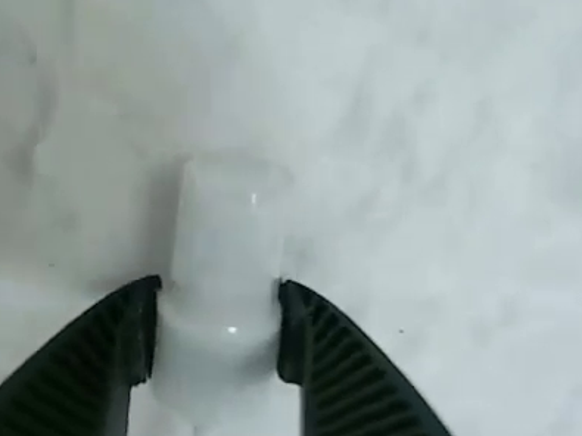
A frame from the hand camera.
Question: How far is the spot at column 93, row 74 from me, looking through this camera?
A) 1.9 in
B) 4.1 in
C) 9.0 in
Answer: B

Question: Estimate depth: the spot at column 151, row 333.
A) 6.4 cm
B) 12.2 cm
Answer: B

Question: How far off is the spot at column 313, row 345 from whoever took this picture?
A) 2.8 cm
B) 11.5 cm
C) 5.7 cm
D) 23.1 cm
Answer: B

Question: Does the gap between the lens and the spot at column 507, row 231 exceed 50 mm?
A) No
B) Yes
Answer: B

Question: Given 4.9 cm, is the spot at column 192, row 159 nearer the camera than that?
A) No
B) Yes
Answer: A

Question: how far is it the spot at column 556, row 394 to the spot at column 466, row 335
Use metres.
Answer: 0.024 m

